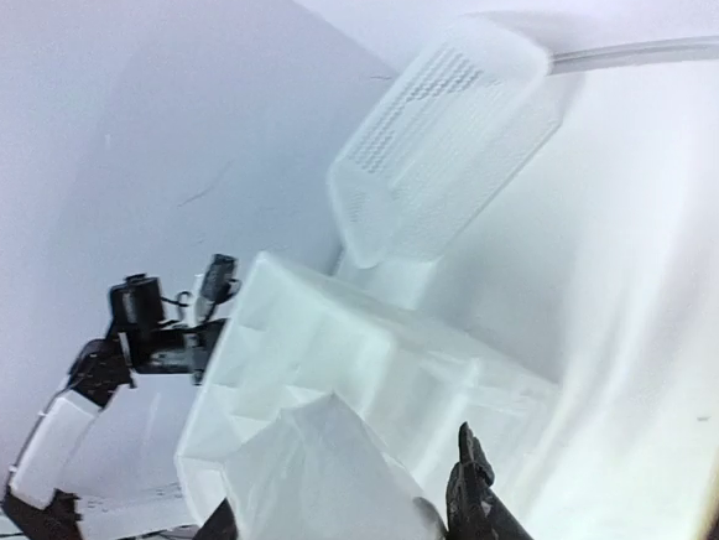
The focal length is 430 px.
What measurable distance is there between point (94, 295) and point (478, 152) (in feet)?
1.999

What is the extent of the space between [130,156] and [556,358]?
25.84 inches

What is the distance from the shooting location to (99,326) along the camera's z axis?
615 mm

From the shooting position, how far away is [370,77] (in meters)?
0.788

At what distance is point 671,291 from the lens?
31.3 centimetres

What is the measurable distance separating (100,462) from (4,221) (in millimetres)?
439

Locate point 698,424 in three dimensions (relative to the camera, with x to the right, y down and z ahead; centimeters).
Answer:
(27.6, 12.5, 25.4)

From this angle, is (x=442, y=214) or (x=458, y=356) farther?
(x=442, y=214)

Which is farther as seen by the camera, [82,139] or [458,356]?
[82,139]

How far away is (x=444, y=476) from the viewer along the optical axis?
1.024ft

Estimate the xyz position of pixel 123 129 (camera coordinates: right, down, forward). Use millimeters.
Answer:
(-376, -224, 581)

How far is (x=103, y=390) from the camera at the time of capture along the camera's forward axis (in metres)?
0.428

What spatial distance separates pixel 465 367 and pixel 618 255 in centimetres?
21.1

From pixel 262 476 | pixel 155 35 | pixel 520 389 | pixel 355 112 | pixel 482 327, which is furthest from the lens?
pixel 355 112

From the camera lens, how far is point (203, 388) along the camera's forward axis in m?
0.371

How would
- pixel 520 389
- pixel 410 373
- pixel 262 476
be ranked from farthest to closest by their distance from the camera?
1. pixel 520 389
2. pixel 410 373
3. pixel 262 476

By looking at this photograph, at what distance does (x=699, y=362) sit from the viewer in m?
0.271

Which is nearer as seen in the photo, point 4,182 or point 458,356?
point 458,356

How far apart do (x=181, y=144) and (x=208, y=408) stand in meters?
0.454

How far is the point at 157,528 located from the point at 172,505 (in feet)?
0.142

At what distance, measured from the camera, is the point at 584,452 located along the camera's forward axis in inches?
12.94

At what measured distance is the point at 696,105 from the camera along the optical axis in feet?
1.071

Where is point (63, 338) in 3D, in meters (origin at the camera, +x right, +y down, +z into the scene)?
(-0.490, 0.114, 0.584)
